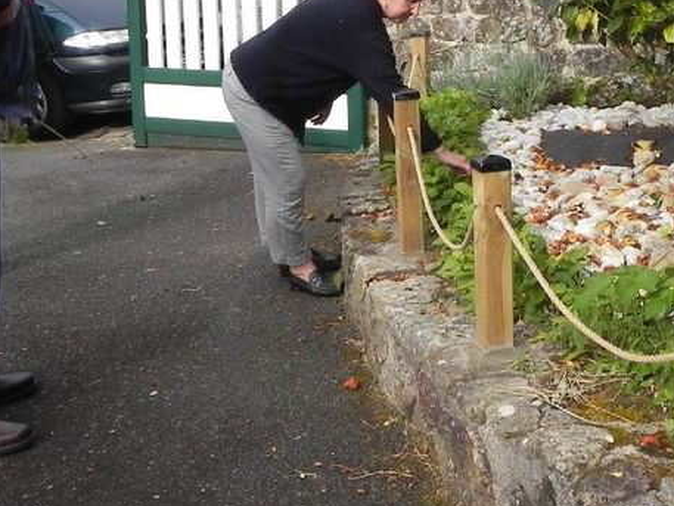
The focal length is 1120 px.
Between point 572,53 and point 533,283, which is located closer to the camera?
point 533,283

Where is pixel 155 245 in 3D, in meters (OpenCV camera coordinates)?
(-0.99, -0.05, 6.35)

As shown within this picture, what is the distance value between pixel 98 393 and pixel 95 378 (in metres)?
0.15

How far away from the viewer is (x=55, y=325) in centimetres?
514

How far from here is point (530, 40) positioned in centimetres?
758

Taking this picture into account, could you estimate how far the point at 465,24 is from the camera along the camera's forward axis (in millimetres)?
7779

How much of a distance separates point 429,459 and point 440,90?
415 centimetres

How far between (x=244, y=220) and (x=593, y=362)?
363 cm

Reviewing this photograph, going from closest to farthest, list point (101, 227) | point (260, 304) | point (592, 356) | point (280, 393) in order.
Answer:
point (592, 356) → point (280, 393) → point (260, 304) → point (101, 227)

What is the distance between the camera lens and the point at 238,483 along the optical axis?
144 inches

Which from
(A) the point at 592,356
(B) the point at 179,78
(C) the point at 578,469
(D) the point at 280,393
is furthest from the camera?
(B) the point at 179,78

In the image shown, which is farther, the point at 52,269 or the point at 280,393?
the point at 52,269

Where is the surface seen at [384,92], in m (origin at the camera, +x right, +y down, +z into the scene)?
(0.19, -0.66, 4.57)

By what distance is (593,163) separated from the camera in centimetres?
581

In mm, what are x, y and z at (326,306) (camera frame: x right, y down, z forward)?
(-41, 238, 5175)

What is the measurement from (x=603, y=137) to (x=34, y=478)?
138 inches

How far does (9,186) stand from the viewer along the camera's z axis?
803 centimetres

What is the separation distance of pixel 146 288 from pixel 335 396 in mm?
1672

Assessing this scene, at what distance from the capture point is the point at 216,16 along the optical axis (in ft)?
27.7

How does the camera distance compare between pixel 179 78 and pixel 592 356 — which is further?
pixel 179 78

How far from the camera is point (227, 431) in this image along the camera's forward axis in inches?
158

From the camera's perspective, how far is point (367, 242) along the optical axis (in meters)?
5.14

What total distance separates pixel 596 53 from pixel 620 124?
1219 millimetres
